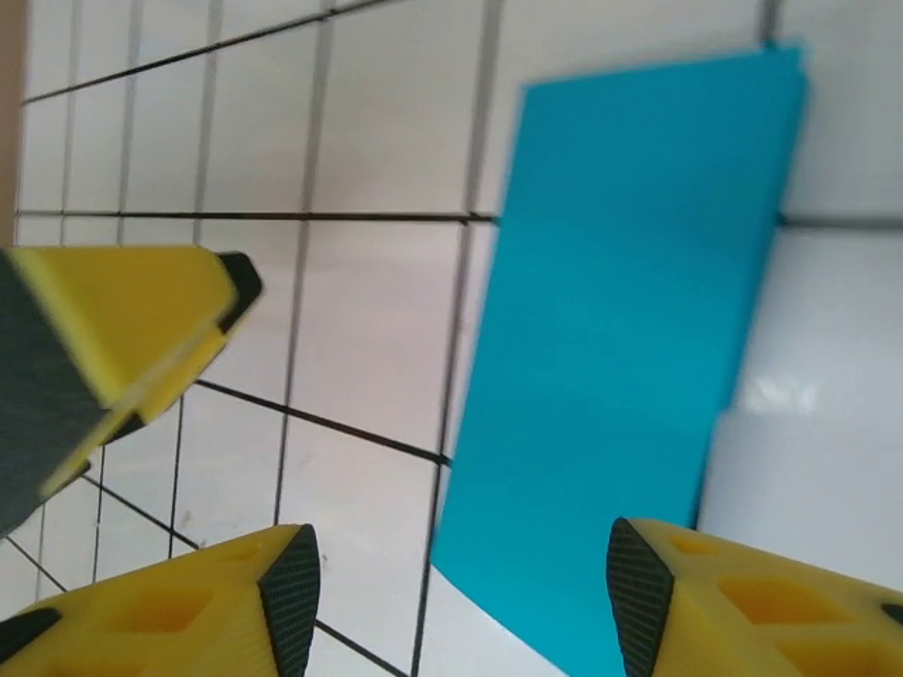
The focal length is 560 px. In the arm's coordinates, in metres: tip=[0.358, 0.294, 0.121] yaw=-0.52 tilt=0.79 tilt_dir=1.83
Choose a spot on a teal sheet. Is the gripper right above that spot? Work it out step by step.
Teal sheet: pixel (651, 169)
Going straight down, the gripper lands at: (641, 469)
Error right in the image ≈ 0.007 m
Error up in the image ≈ 0.092 m
Image right, in the arm's axes = (cos(yaw), sin(yaw)) = (cos(-0.52), sin(-0.52)) = (0.868, -0.497)
Image up, in the arm's axes = (-sin(yaw), cos(yaw)) = (0.497, 0.868)
Move = error right × image right + error up × image up = 0.007 × (0.868, -0.497) + 0.092 × (0.497, 0.868) = (0.052, 0.076) m
Goal = tip + move = (0.358, 0.294) + (0.052, 0.076) = (0.410, 0.370) m
Length of the move = √(0.052² + 0.076²) = 0.092 m
Lined up (within 0.02 m)? 0.092 ≥ 0.02, so no
